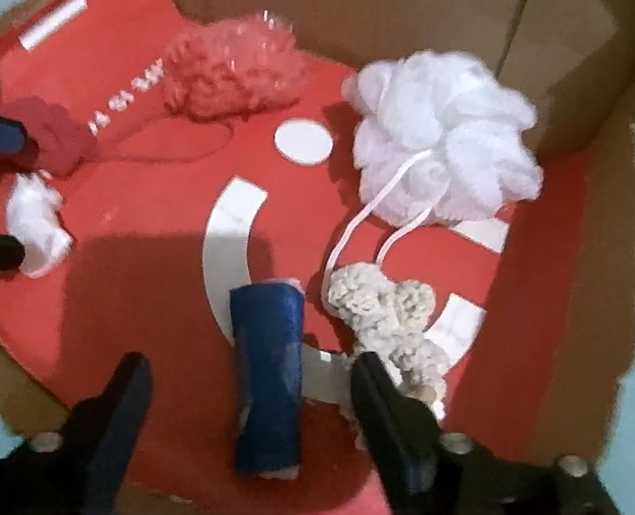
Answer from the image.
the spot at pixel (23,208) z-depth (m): 0.162
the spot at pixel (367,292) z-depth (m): 0.154
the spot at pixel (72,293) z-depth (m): 0.167
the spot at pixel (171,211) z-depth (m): 0.194
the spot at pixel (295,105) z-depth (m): 0.238
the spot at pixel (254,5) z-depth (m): 0.249
